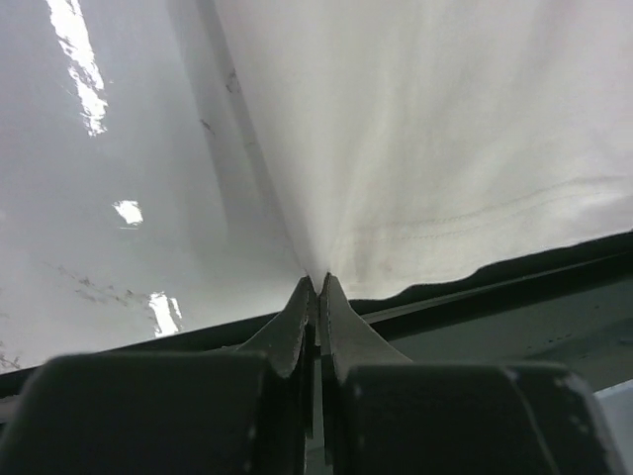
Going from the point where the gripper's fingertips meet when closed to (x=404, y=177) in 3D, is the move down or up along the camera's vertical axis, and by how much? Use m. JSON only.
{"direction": "up", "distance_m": 0.041}

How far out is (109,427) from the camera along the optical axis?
1.20 inches

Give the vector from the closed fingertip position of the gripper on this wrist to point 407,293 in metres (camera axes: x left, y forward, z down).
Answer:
(-0.043, 0.039, 0.008)

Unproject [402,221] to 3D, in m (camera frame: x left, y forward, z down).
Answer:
(-0.032, 0.155, -0.007)

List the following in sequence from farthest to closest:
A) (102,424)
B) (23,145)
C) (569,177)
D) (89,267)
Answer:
1. (569,177)
2. (89,267)
3. (23,145)
4. (102,424)

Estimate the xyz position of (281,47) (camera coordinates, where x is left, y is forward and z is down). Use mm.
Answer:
(11, 108, -53)

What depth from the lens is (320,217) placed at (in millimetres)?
138

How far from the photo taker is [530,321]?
0.731 ft

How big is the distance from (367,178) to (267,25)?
0.192 ft

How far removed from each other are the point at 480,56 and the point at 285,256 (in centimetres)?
9.8

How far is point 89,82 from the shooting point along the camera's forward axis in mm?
102

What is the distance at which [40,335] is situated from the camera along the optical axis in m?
0.136

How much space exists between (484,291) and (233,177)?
145mm

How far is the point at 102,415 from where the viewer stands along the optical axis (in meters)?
0.031

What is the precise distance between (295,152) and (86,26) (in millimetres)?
63

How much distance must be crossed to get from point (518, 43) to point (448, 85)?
0.028m

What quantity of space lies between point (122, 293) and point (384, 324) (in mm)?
117

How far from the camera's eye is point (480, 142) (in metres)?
0.147

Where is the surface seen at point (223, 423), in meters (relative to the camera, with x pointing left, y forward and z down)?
(0.008, 0.031, 0.015)

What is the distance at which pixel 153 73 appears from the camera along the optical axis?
106 mm

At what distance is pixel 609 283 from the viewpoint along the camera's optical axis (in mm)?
230

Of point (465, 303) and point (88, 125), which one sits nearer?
point (88, 125)

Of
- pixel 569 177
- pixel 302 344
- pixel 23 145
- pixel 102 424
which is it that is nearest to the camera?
pixel 102 424

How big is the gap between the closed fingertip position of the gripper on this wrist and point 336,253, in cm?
1.5

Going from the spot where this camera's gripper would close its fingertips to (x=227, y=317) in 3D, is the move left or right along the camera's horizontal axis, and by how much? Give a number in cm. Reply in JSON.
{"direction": "left", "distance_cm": 3.6}

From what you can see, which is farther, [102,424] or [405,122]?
[405,122]

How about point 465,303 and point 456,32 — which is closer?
point 456,32
